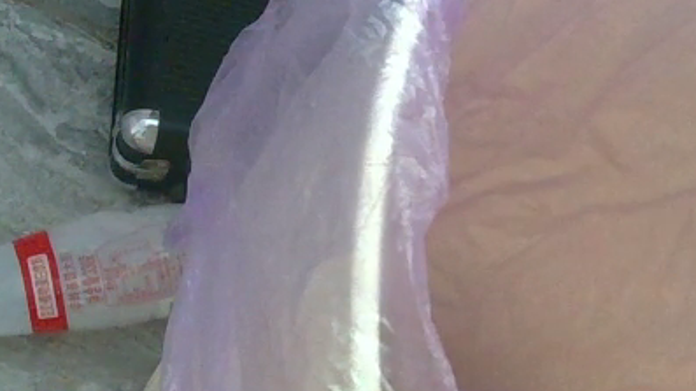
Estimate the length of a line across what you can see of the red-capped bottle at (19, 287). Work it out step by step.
True size ≈ 4.0 cm
Edges: (14, 240), (25, 333)
Size in the image = √((25 − 14)² + (333 − 240)²) = 94 px
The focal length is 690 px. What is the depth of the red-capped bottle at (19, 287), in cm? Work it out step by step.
Depth = focal length × true size / size in the image = 690 × 4.0 / 94 = 29.4 cm
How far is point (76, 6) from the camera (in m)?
0.395
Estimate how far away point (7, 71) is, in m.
0.361
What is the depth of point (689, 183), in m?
0.257
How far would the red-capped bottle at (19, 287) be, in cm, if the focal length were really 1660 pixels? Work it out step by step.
Depth = focal length × true size / size in the image = 1660 × 4.0 / 94 = 70.6 cm
